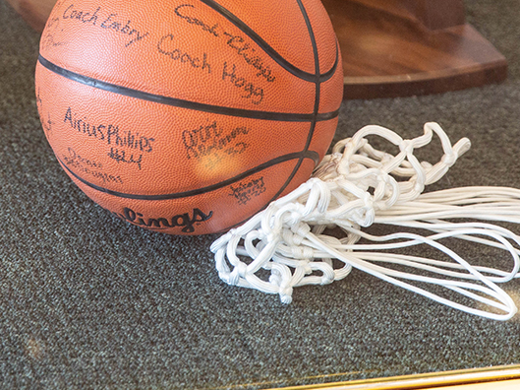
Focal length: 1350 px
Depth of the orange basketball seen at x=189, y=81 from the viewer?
0.991 m
